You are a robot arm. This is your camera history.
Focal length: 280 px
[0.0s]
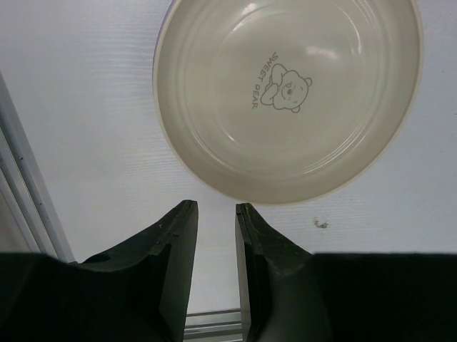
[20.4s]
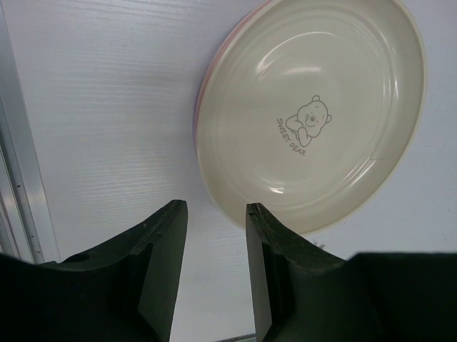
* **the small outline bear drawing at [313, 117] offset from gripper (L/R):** right 8 centimeters
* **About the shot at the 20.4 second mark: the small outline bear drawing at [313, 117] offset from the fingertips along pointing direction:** 11 centimeters
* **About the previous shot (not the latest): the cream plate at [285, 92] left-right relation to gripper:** right
